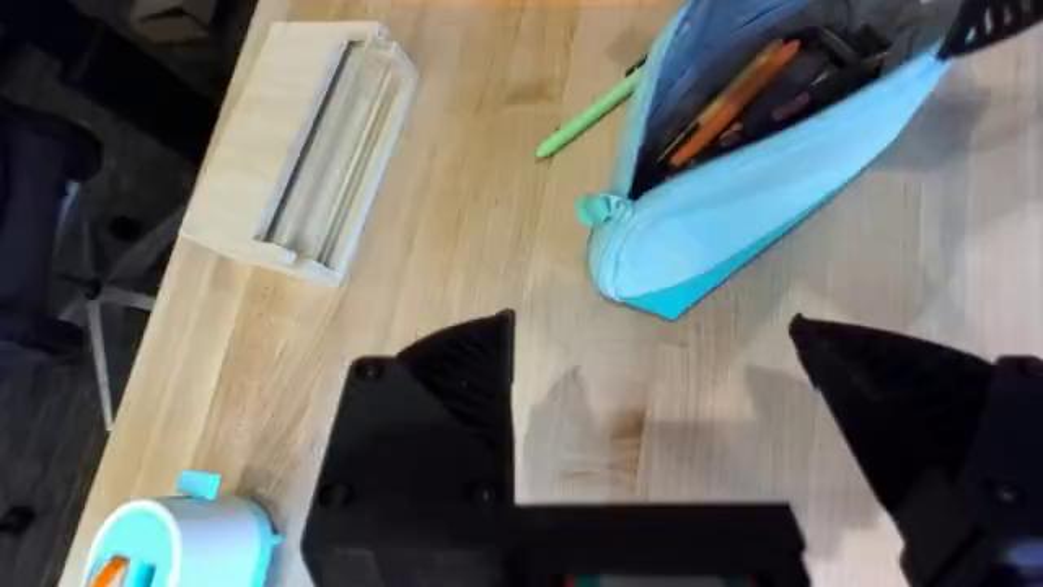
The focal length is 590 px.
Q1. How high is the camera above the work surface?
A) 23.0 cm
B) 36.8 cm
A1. B)

